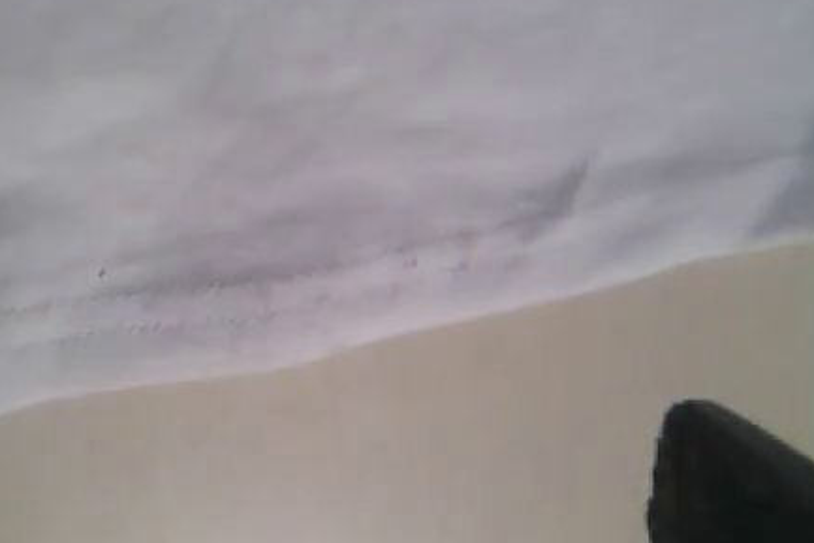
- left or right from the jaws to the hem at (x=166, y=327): left
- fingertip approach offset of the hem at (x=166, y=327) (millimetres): 70
